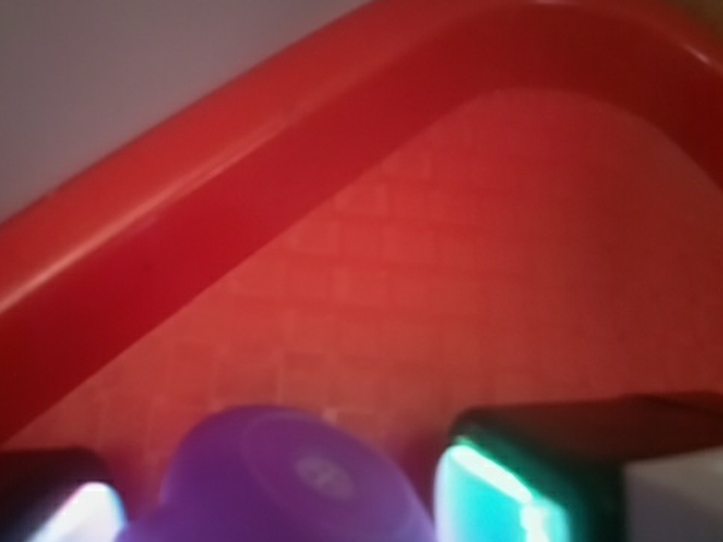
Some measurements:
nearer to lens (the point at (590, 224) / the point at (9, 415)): the point at (9, 415)
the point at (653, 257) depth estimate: 93 millimetres
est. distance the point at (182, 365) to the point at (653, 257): 83 millimetres
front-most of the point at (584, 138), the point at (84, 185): the point at (84, 185)
